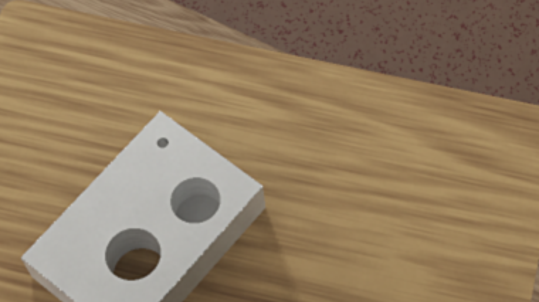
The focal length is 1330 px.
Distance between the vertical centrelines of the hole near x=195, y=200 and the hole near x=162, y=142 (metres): 0.05
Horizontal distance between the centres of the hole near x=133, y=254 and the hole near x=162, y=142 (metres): 0.09
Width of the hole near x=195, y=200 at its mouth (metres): 0.04
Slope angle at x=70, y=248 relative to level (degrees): 0
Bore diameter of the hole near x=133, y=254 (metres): 0.04
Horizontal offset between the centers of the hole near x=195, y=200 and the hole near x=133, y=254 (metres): 0.06
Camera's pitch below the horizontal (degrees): 64
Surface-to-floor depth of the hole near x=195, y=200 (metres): 0.03
